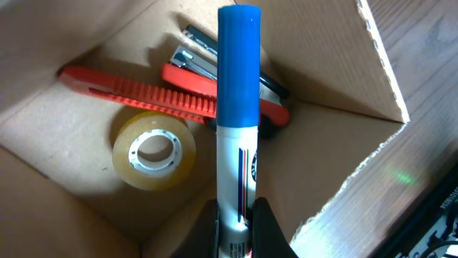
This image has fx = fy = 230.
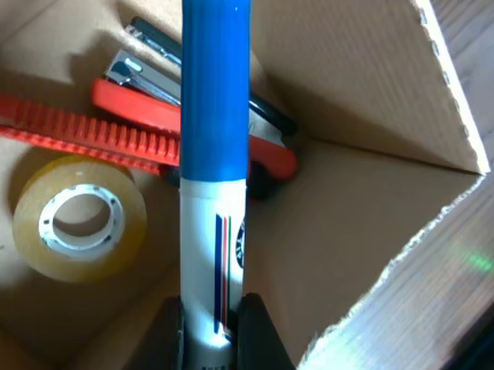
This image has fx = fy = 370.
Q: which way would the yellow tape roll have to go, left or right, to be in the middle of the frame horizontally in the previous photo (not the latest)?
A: right
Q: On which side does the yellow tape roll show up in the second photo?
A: left
